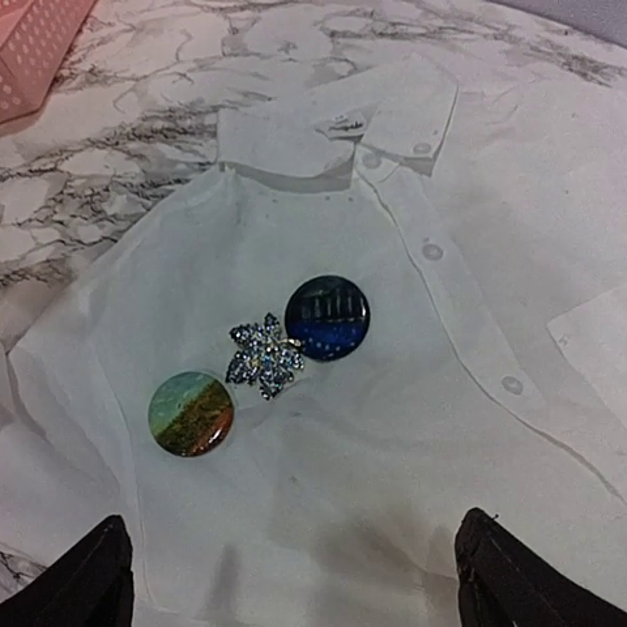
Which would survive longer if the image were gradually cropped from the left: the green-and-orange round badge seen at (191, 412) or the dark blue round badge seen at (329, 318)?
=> the dark blue round badge
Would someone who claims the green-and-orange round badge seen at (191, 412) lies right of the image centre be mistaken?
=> yes
